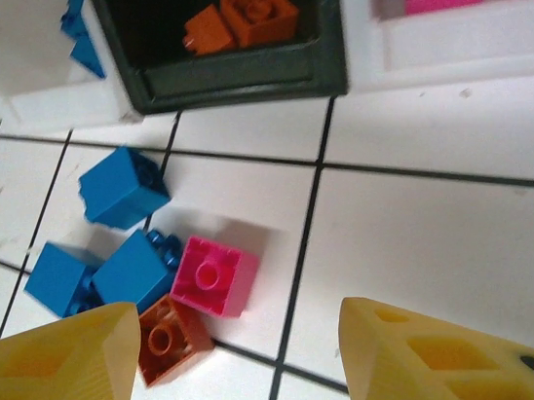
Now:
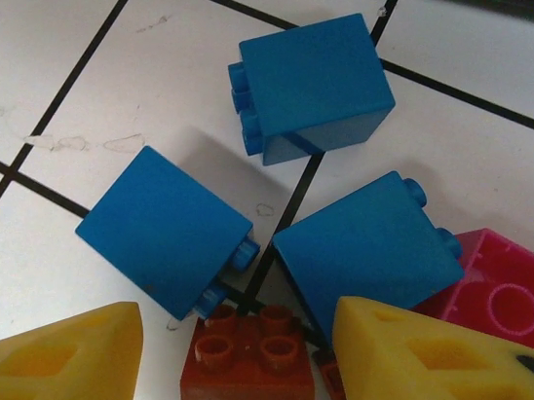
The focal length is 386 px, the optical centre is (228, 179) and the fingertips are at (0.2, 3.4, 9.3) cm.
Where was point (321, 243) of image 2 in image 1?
[110, 274]
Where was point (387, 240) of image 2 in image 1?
[137, 267]
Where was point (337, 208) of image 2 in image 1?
[116, 256]
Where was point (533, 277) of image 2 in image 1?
[217, 255]
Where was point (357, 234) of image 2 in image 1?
[125, 266]
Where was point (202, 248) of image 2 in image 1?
[66, 287]
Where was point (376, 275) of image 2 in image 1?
[132, 283]
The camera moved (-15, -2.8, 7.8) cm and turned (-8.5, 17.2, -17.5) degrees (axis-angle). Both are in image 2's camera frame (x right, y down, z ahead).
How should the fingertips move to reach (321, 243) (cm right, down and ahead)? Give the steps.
In image 1: (110, 274)
Lens distortion: small
With the camera's turn undone = (110, 274) rotated by (8.5, -17.2, 17.5) degrees = (-48, 161)
Parallax in x = -48 - 321 = -369 px
Pixels from centre = -48 - 228 = -276 px
Depth = (focal length × move right - pixels from centre × move ahead) / parallax = (386 × (-15) - (-276) × 7.8) / (-369) = (-5790 - (-2152.8)) / (-369) = -3637.2 / (-369) = 9.9 cm
Right of the camera = (x - centre x) × depth / focal length = (321 - 228) × 9.9 / 386 = 2.4 cm
Down from the camera = (y - centre y) × depth / focal length = (243 - 179) × 9.9 / 386 = 1.6 cm
From the fingertips = (right, down, depth) - fingertips = (2.4, 1.6, 9.9) - (0.2, 3.4, 9.3) = (2.2, -1.8, 0.6) cm
Is that point where the fingertips would close? maybe
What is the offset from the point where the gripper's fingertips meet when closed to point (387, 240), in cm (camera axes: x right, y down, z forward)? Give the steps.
In image 1: (137, 267)
Lens distortion: small
With the camera's turn undone = (137, 267) rotated by (8.5, -17.2, 17.5) degrees = (-12, 163)
Parallax in x = -12 - 387 = -399 px
Pixels from centre = -12 - 228 = -240 px
Depth = (focal length × move right - pixels from centre × move ahead) / parallax = (386 × (-15) - (-240) × 7.8) / (-399) = (-5790 - (-1872)) / (-399) = -3918 / (-399) = 9.8 cm
Right of the camera = (x - centre x) × depth / focal length = (387 - 228) × 9.8 / 386 = 4.0 cm
Down from the camera = (y - centre y) × depth / focal length = (240 - 179) × 9.8 / 386 = 1.5 cm
From the fingertips = (right, down, depth) - fingertips = (4.0, 1.5, 9.8) - (0.2, 3.4, 9.3) = (3.8, -1.9, 0.5) cm
Is that point where the fingertips would close? maybe
